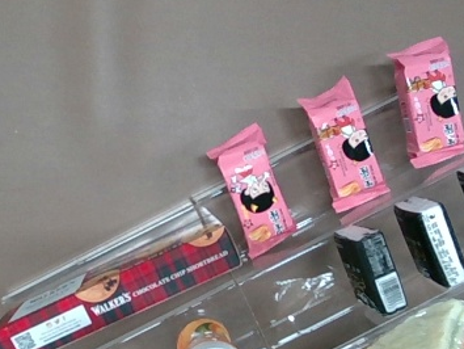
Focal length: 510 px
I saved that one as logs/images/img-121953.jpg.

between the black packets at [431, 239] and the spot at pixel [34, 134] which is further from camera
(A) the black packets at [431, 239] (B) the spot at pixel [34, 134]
B
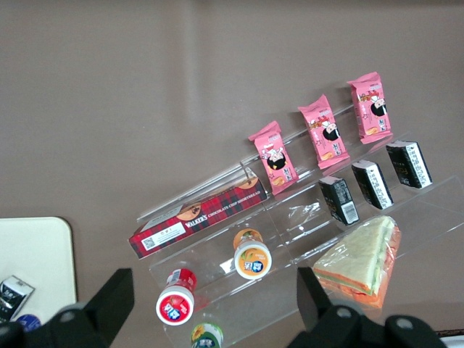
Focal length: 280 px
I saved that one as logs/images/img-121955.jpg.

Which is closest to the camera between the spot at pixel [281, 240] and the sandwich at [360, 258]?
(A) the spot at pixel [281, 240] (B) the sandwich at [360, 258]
B
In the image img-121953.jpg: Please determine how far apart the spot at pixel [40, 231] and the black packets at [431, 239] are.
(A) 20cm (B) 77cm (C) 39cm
C
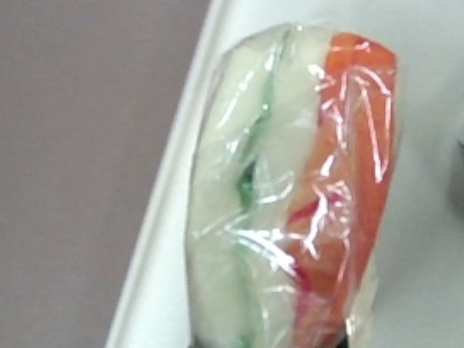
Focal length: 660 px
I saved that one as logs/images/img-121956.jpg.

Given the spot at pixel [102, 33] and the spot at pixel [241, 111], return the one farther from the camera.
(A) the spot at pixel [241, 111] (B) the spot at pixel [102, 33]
B
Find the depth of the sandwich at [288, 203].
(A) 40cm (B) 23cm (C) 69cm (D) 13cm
D
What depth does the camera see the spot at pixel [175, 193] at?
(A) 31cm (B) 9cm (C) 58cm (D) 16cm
A
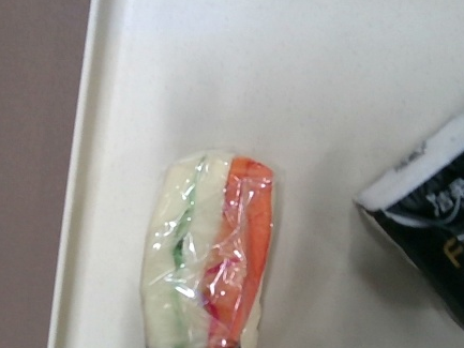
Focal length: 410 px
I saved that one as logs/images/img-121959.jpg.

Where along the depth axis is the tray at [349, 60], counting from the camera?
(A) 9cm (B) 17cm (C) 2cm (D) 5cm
B
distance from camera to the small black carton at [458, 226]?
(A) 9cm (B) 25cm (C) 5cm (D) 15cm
D
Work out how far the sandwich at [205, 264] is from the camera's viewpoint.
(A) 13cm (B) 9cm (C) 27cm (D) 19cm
A
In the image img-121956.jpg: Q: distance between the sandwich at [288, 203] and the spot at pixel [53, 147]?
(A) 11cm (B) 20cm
B
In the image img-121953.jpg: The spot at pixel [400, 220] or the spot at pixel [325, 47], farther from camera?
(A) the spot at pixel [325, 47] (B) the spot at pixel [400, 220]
A
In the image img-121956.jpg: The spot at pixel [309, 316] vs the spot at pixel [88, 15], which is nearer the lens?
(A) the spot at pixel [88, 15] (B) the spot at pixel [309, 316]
B
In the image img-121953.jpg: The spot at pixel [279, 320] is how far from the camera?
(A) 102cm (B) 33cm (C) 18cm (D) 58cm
D
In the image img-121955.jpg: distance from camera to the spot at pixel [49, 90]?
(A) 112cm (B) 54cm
B
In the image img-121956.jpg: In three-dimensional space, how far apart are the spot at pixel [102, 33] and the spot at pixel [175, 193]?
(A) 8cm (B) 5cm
A
